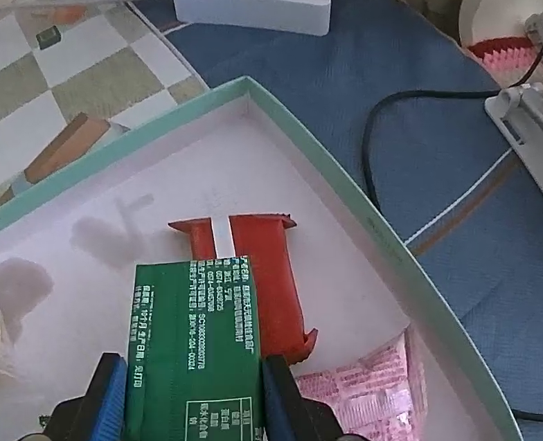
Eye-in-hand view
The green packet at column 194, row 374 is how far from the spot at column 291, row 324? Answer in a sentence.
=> A straight line from the spot at column 291, row 324 to the green packet at column 194, row 374 would be 62 millimetres long.
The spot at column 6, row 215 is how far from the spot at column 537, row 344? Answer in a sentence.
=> A straight line from the spot at column 537, row 344 to the spot at column 6, row 215 would be 290 millimetres long.
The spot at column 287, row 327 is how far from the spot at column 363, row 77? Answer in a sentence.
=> A straight line from the spot at column 363, row 77 to the spot at column 287, row 327 would be 178 millimetres long.
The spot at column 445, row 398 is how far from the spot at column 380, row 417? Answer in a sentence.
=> A straight line from the spot at column 380, row 417 to the spot at column 445, row 398 would be 55 millimetres long.
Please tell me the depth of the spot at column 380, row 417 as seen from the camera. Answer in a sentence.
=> Looking through the camera, the spot at column 380, row 417 is about 140 millimetres away.
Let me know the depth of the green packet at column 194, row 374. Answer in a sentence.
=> Measured from the camera, the green packet at column 194, row 374 is 111 millimetres away.
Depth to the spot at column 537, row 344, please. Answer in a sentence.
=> The spot at column 537, row 344 sits 190 millimetres from the camera.
